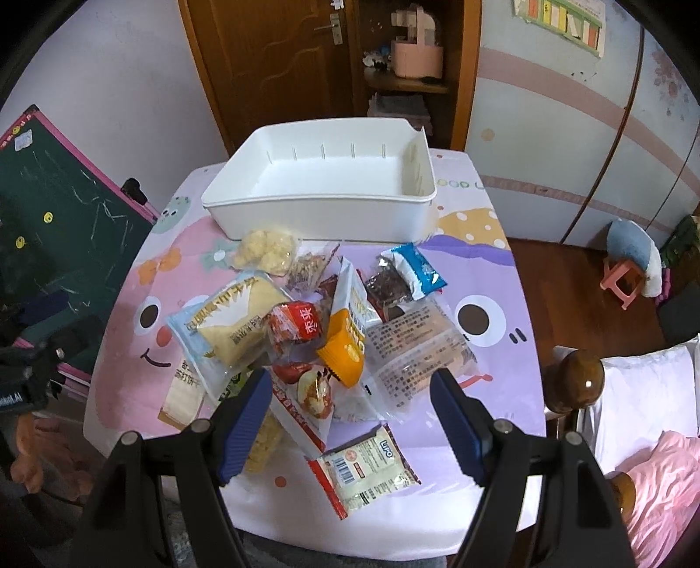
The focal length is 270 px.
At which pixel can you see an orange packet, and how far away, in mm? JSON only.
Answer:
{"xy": [345, 344], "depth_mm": 196}

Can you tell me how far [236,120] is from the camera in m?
1.249

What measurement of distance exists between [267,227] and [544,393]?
22.01 inches

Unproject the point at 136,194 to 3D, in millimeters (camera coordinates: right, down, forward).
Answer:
(-618, -307, 542)

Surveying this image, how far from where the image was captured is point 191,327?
269 mm

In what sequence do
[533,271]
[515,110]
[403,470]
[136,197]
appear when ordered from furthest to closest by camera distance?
[533,271] → [515,110] → [136,197] → [403,470]

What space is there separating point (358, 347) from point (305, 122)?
16.62 inches

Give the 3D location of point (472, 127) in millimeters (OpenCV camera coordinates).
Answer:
(424, -604, 719)

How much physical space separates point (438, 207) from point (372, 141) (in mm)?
184

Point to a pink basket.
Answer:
(416,57)

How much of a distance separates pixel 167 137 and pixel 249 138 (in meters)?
0.968

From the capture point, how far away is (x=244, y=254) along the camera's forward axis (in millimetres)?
326

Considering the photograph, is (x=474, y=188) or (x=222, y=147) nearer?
(x=474, y=188)

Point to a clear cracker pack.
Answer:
[419,349]

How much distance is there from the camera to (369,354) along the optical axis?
0.774 ft

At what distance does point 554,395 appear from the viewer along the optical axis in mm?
362

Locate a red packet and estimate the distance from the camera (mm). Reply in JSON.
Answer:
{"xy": [297, 328], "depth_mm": 237}

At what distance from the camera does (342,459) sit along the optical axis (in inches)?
8.36

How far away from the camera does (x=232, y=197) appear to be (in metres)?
0.383

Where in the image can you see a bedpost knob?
(577,380)

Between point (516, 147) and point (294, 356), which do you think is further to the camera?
point (516, 147)

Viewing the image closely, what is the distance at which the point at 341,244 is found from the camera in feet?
1.163

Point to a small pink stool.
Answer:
(621, 275)
